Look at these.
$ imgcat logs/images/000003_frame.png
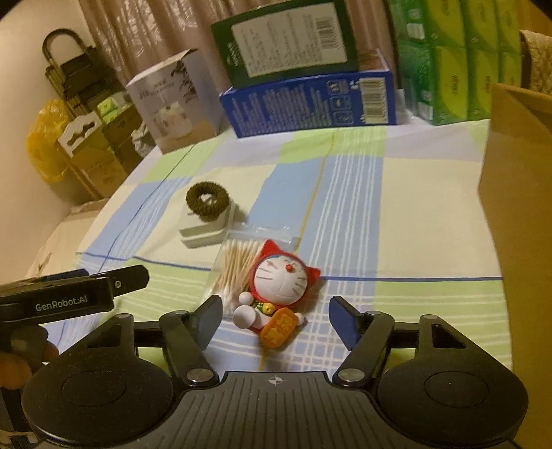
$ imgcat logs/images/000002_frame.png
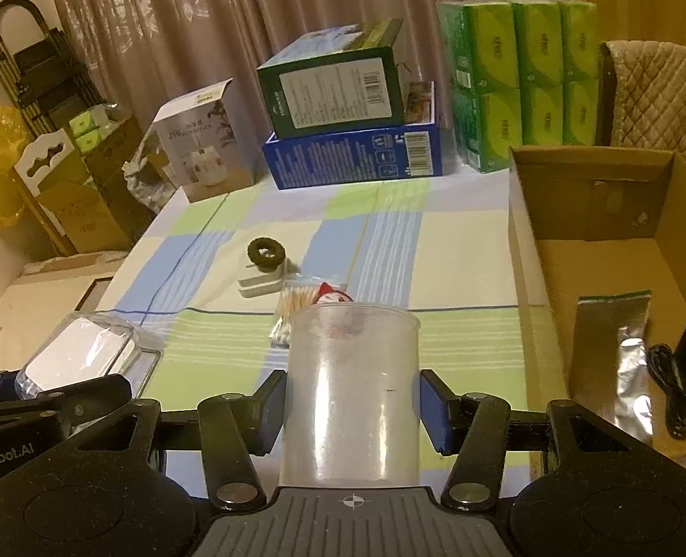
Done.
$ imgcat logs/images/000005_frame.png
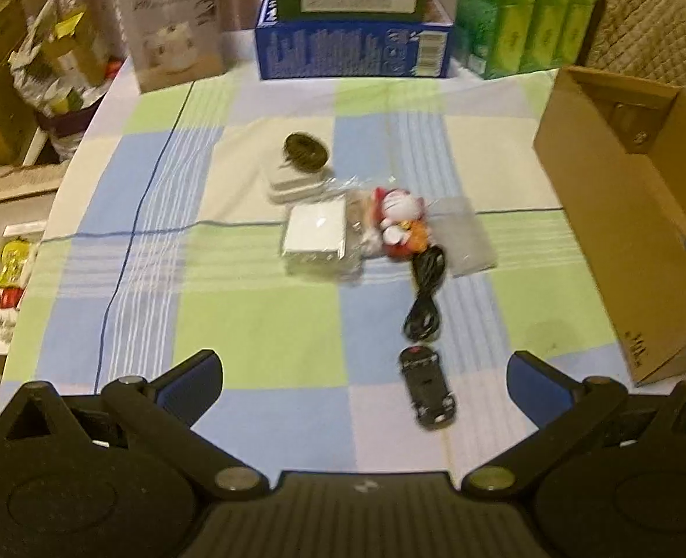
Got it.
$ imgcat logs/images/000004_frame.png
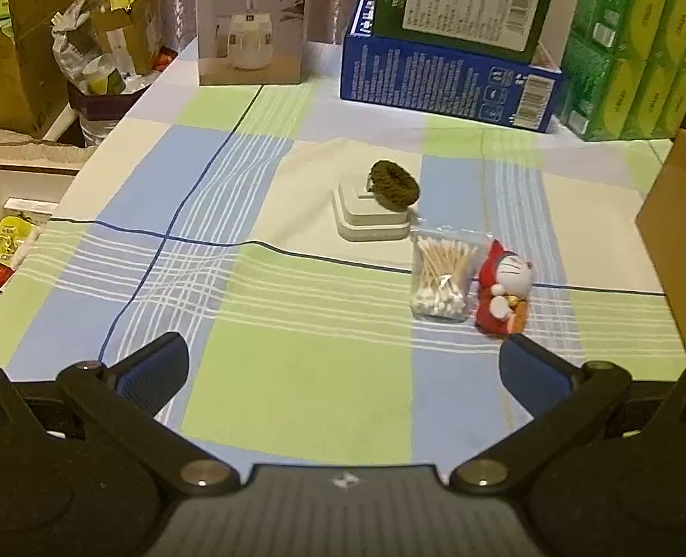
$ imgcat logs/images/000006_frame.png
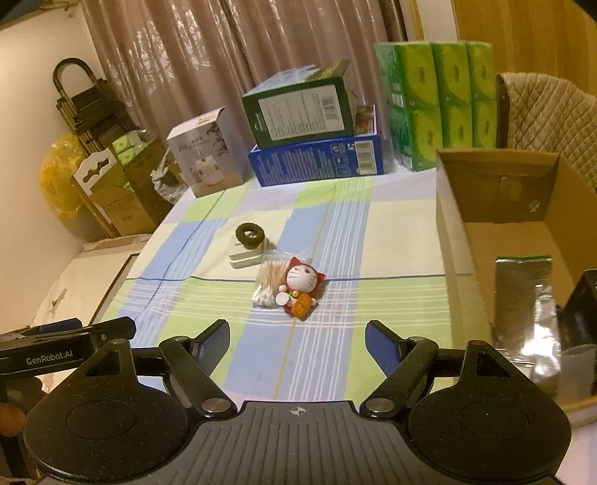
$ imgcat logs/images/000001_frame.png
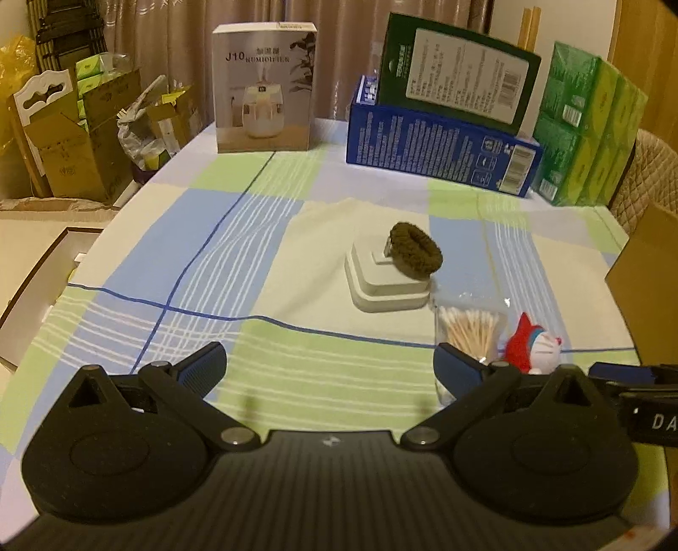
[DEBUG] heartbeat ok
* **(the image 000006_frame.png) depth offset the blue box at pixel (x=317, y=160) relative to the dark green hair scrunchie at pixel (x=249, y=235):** 0.08 m
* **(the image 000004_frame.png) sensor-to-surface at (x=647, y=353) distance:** 0.35 m
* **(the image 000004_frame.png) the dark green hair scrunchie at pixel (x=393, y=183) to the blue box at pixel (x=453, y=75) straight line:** 0.23 m
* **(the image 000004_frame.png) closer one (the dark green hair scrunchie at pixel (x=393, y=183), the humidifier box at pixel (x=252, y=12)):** the dark green hair scrunchie
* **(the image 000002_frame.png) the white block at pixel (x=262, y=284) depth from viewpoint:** 0.48 m
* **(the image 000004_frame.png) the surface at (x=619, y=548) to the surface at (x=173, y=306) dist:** 0.34 m
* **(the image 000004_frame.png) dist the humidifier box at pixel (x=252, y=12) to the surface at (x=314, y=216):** 0.28 m
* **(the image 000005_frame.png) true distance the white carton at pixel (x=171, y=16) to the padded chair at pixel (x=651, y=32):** 0.89 m
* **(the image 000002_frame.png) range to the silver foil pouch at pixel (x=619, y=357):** 0.25 m
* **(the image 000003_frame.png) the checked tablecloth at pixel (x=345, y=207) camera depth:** 0.26 m
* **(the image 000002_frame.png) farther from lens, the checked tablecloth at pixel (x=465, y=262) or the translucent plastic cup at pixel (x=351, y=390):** the checked tablecloth
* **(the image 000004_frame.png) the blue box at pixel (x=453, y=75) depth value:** 0.52 m
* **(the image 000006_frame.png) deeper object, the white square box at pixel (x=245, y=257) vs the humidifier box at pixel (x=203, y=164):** the humidifier box
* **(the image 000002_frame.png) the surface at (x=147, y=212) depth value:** 1.33 m
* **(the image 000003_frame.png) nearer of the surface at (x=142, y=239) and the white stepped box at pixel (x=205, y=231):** the white stepped box at pixel (x=205, y=231)
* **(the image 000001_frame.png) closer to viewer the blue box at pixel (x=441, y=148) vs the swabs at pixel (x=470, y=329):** the swabs
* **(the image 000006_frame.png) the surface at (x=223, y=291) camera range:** 0.42 m
